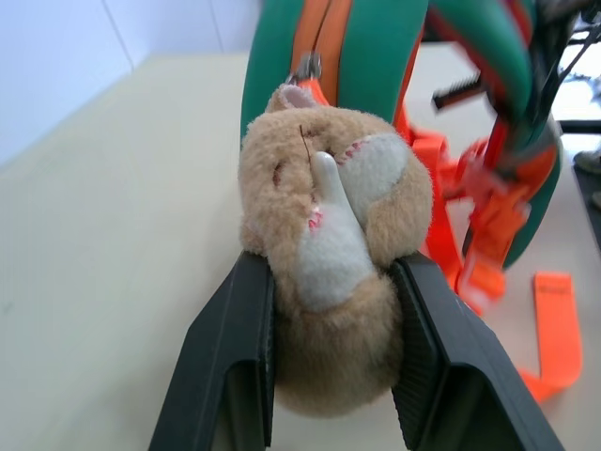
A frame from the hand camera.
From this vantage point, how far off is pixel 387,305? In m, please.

0.070 m

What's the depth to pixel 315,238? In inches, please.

2.8 in

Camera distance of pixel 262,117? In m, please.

0.088 m

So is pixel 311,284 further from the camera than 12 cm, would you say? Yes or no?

no

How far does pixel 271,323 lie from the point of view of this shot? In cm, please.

6.5 cm

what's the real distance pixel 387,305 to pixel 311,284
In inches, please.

0.6 in

